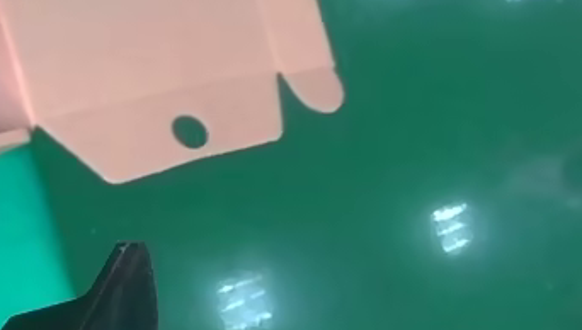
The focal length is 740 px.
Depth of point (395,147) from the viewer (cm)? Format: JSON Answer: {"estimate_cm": 70.7}
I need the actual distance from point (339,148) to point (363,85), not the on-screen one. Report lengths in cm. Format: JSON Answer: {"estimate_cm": 7.4}
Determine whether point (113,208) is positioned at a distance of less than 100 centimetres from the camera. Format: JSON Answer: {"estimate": true}
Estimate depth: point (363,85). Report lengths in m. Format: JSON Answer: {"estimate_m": 0.690}
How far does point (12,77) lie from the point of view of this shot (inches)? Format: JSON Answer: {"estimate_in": 15.8}
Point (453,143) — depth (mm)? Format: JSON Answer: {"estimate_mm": 774}
